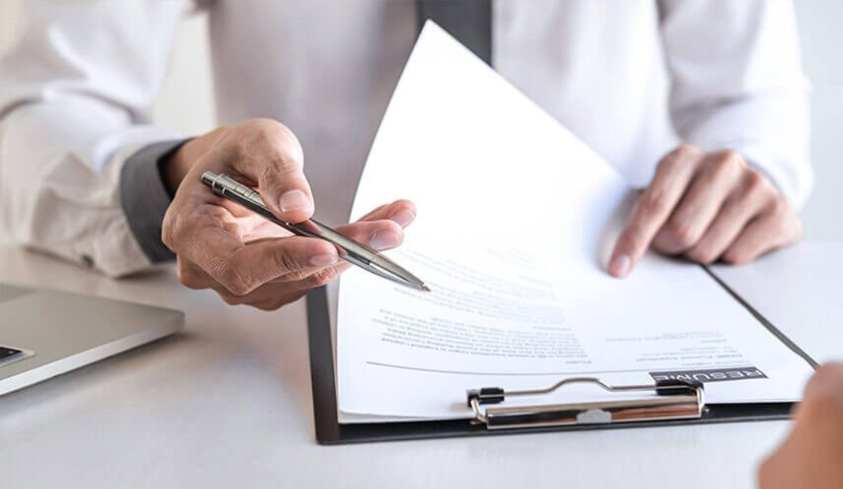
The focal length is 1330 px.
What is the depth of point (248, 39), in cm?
102.3
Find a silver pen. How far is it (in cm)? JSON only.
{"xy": [315, 230], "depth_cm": 61.1}
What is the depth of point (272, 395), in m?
0.618
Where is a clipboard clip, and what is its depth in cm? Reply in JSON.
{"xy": [589, 412], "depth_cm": 56.9}
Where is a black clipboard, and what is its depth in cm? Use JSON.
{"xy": [476, 427], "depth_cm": 57.0}
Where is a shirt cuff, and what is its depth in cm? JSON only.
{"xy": [147, 197], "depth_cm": 79.4}
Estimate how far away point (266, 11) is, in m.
1.008
